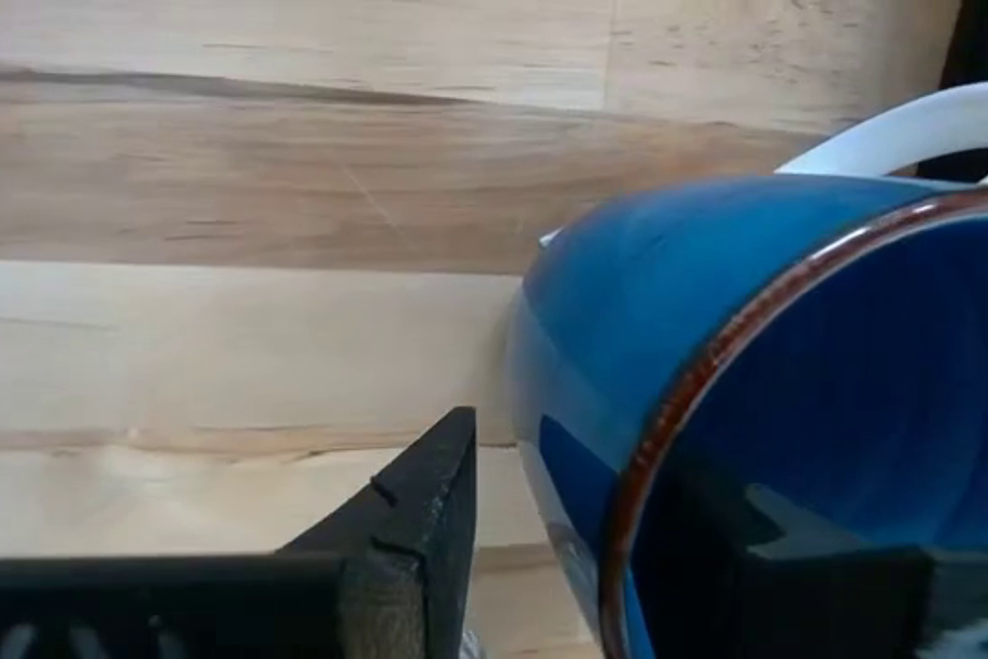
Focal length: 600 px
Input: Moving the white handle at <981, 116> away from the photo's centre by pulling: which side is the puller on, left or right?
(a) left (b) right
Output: (b) right
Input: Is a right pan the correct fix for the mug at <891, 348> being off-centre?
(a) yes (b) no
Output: (a) yes
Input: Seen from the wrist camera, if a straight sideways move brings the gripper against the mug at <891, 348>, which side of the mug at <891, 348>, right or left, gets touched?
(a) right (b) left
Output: (b) left
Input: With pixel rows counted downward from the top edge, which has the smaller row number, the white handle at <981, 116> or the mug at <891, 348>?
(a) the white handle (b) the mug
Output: (a) the white handle
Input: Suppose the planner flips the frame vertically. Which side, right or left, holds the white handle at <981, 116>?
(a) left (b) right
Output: (b) right
